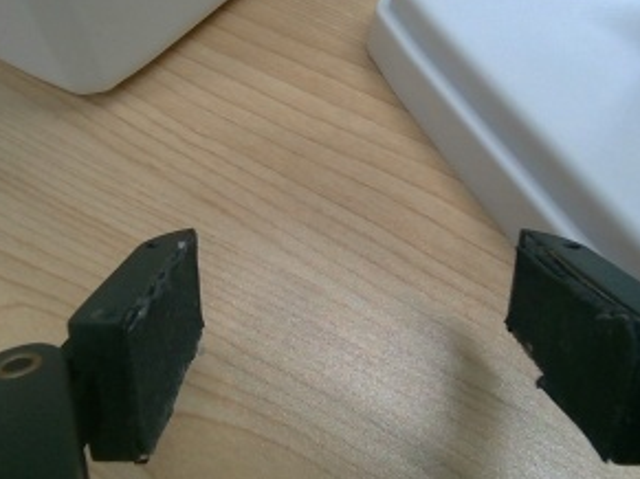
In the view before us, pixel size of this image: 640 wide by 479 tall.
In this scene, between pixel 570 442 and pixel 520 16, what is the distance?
11.7cm

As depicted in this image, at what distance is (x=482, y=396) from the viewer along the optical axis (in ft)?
0.368

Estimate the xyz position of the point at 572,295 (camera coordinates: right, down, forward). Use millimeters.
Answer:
(40, 9, 76)

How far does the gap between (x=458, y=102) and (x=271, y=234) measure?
0.065 meters

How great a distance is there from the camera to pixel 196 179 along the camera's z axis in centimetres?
14.3

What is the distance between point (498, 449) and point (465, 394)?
0.013 metres

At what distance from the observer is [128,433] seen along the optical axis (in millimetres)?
68

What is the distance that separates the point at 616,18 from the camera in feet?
0.466

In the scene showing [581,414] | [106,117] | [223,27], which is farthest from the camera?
[223,27]

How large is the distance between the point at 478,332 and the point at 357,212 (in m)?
0.046

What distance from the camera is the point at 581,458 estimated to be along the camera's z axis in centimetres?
10.6

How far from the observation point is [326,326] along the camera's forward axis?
120mm

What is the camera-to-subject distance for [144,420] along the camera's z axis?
0.069 m

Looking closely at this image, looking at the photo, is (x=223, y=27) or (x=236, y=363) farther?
(x=223, y=27)

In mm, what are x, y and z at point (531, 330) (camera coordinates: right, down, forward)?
(39, 17, 88)

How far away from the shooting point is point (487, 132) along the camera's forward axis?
0.427 ft

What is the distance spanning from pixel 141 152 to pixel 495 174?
0.345 feet

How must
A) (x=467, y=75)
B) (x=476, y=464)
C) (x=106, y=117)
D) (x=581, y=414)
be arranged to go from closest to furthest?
(x=581, y=414), (x=476, y=464), (x=467, y=75), (x=106, y=117)

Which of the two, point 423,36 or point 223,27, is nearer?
point 423,36

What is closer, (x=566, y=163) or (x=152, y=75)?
(x=566, y=163)

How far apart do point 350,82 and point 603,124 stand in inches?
3.16

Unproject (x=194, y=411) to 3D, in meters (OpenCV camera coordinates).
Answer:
(-0.029, 0.040, 0.109)

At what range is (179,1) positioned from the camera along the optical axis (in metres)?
0.154
